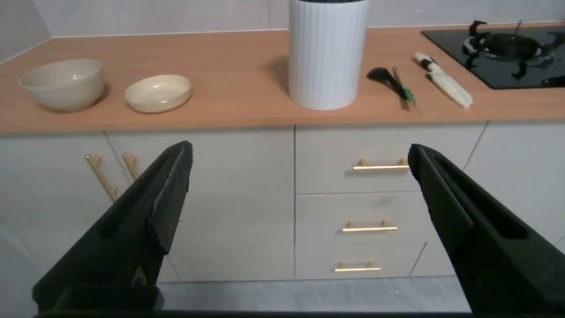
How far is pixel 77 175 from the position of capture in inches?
26.08

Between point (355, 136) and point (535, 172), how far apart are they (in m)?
0.463

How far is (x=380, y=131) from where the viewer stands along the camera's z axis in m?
0.581

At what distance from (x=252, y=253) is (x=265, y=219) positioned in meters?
0.176

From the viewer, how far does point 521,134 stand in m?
0.595

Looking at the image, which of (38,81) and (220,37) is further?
(220,37)

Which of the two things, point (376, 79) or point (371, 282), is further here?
point (371, 282)

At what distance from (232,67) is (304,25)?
0.308m

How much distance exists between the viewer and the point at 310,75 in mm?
517

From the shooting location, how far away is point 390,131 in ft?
1.907

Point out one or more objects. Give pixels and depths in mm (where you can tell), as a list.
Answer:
- shallow cream dish (158, 93): 626 mm
- white ribbed utensil holder (328, 51): 485 mm
- gas hob (503, 53): 733 mm
- cream bowl (63, 83)
- white-bladed knife (445, 79): 629 mm

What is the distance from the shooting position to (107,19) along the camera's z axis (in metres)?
0.971

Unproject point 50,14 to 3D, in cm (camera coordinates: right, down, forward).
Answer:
(-76.9, -48.0, 95.4)

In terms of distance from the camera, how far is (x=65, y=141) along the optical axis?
59.3cm

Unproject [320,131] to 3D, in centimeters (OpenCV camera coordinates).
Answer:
(7.7, -5.5, 57.7)

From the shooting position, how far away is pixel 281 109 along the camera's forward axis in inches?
21.84

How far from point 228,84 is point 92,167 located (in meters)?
0.345
